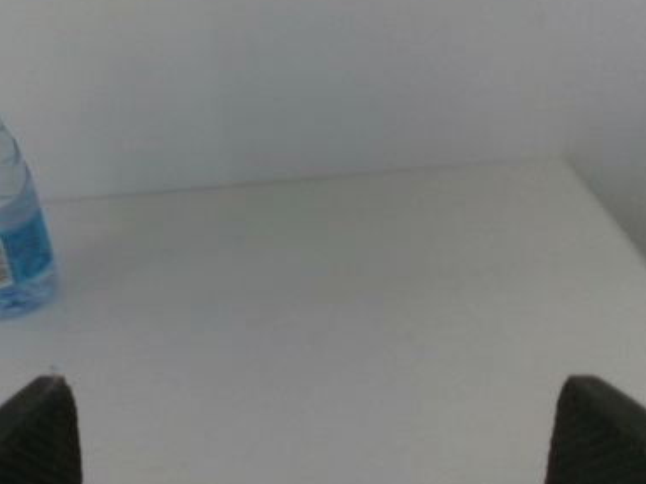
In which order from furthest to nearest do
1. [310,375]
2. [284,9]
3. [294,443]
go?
1. [284,9]
2. [310,375]
3. [294,443]

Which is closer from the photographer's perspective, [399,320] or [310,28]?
[399,320]

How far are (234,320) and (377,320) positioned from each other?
0.284 ft

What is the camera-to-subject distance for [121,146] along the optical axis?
0.636 metres

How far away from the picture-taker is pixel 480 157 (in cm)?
65.5

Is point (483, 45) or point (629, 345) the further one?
point (483, 45)

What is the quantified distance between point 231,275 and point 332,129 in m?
0.177

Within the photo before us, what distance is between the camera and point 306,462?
368 millimetres

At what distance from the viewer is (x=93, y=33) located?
1.934 feet

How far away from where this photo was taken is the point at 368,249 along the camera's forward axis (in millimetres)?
547

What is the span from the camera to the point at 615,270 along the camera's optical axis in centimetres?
50.8

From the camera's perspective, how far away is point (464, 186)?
0.634 m

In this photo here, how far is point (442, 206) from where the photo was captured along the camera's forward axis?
602 mm

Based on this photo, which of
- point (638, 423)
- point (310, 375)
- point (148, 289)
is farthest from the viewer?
point (148, 289)

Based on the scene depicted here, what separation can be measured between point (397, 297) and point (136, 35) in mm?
291

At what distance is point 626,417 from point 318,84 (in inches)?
21.19

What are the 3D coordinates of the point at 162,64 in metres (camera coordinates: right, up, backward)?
(-0.126, 0.140, -0.604)

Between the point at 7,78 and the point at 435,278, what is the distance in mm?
370

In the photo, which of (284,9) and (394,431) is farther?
(284,9)

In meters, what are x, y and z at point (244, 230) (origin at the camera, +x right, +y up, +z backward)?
(-0.059, 0.008, -0.581)

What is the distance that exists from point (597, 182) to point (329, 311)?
0.309 meters

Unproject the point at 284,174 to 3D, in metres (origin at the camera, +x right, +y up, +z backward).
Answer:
(-0.033, 0.057, -0.655)

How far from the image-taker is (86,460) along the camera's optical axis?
37.2cm
